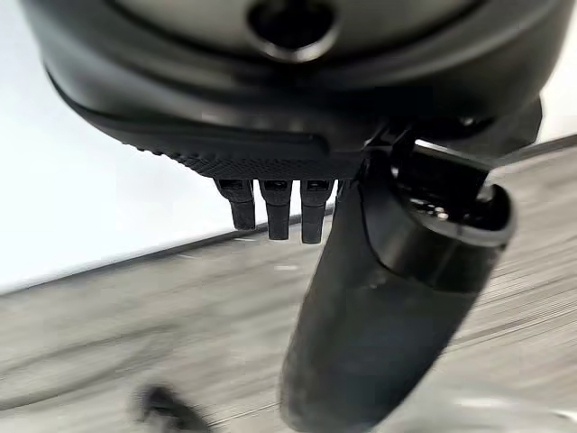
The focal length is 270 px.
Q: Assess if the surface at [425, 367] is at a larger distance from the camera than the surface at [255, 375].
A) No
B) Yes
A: A
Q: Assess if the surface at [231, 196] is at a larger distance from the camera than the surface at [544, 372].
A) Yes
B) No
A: B
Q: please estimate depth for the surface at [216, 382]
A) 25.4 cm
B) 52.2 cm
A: B
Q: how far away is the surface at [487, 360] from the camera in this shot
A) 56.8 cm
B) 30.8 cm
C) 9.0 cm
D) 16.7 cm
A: A
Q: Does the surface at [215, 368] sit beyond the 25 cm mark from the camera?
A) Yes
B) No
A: A
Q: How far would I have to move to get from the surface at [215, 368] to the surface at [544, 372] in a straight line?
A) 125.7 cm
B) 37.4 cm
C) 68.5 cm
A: C
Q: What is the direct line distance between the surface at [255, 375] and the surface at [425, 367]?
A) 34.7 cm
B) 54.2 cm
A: B
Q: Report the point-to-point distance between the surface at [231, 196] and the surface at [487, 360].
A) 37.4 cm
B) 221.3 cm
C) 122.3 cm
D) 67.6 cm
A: D
